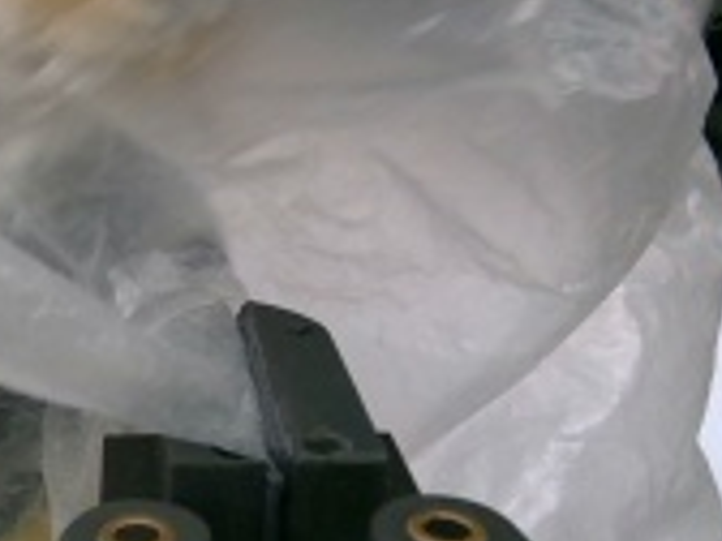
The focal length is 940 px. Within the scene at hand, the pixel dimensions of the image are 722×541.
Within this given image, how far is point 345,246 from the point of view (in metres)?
0.151

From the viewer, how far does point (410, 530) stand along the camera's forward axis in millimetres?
73

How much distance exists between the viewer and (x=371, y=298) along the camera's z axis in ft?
0.504

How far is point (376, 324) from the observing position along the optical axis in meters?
0.153

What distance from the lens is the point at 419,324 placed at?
0.155 m
